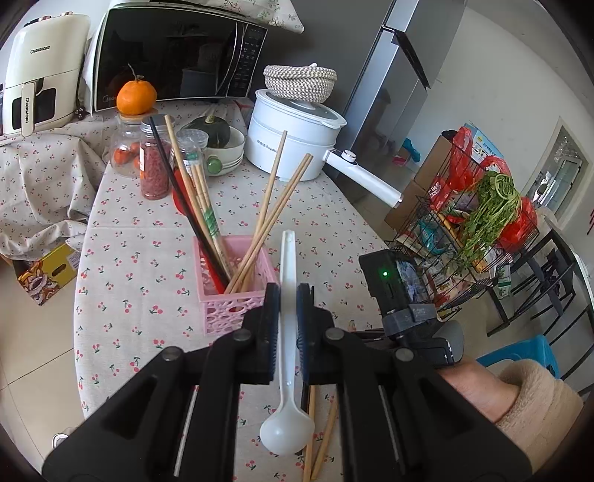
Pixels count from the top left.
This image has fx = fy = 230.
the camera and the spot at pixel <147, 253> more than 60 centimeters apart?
No.

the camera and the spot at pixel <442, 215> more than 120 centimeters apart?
No.

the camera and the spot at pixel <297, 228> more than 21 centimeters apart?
Yes.

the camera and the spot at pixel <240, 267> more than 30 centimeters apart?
No.

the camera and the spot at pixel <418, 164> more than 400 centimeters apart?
No.

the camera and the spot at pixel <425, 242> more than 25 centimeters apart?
Yes.

